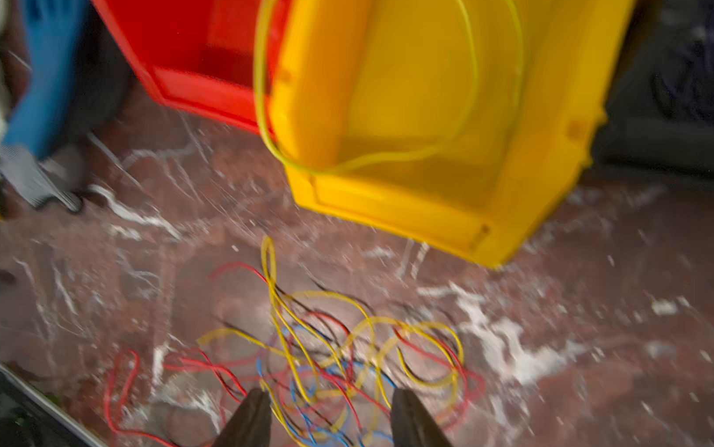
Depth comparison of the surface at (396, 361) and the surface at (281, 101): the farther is the surface at (396, 361).
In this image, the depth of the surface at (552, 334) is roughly 18.7 cm.
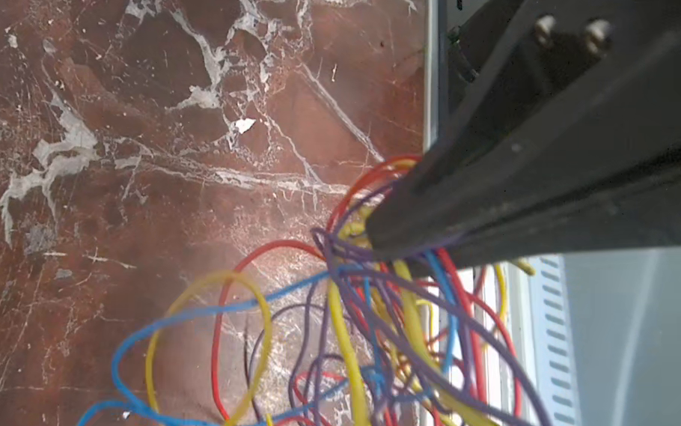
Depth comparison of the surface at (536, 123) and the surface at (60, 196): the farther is the surface at (60, 196).
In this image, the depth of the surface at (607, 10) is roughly 12.3 cm.
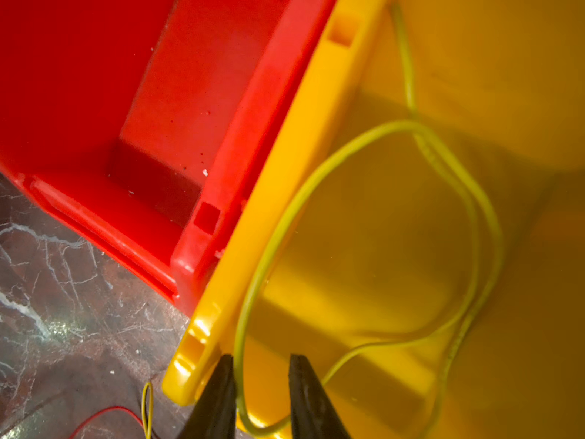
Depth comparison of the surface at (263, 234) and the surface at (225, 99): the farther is the surface at (225, 99).
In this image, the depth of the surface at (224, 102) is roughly 14.4 cm.
